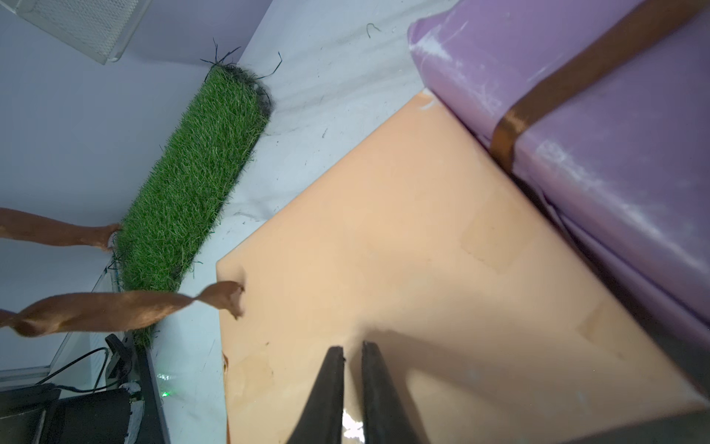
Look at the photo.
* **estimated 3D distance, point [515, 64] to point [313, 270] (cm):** 11.1
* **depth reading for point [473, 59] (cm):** 9.3
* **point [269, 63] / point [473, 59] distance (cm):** 33.8
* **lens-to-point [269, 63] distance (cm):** 35.1
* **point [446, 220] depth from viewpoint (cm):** 9.6
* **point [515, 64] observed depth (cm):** 8.4
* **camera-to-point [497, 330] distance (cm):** 7.9
